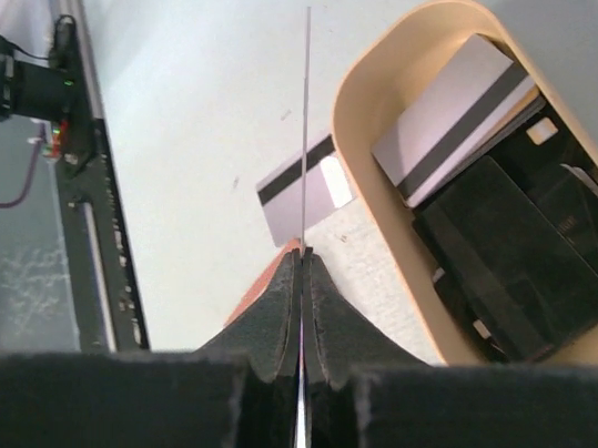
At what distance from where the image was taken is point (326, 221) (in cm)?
32.2

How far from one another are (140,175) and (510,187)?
1.209 feet

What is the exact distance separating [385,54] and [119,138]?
35.4cm

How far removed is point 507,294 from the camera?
0.221m

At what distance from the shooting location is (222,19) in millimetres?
405

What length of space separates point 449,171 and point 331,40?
0.465ft

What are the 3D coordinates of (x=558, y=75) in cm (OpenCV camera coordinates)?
(12.7, -7.3, 22.8)

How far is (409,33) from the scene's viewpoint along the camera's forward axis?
24.9 centimetres

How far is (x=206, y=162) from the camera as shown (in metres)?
0.411

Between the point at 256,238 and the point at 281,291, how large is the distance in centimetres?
25.9

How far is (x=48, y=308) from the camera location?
607 millimetres

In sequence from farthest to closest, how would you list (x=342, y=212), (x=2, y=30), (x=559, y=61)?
(x=2, y=30)
(x=342, y=212)
(x=559, y=61)

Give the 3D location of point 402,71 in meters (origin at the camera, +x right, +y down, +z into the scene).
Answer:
(0.060, -0.089, 0.274)

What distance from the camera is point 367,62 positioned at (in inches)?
10.12

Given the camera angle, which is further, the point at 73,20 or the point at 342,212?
the point at 73,20

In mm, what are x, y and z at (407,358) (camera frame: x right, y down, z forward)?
(16, 20, 72)

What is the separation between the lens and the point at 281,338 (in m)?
0.083

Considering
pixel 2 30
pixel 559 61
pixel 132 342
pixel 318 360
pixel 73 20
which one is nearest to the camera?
pixel 318 360

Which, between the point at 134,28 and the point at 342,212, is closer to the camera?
the point at 342,212

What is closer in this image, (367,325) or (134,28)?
(367,325)

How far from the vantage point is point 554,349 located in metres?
0.208

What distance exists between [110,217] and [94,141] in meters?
0.093

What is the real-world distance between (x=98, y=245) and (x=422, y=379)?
55.0 centimetres
